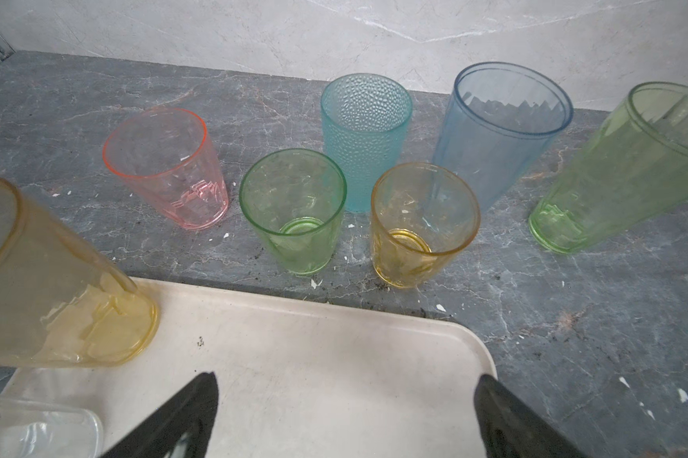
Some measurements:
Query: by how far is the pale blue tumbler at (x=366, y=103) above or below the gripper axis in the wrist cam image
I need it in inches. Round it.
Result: up 3
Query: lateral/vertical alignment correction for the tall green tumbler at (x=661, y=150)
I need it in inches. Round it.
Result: right 8; up 2
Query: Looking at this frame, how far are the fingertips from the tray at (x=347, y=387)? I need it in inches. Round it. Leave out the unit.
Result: 5
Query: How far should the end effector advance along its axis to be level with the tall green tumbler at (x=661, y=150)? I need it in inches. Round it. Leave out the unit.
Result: 5
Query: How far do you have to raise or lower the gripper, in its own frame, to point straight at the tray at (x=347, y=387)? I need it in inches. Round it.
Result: down 4
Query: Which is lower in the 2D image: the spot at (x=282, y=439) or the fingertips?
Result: the spot at (x=282, y=439)
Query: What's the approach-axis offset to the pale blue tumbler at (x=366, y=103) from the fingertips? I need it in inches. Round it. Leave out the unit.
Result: 9
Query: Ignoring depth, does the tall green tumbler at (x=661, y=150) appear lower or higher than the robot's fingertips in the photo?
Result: higher
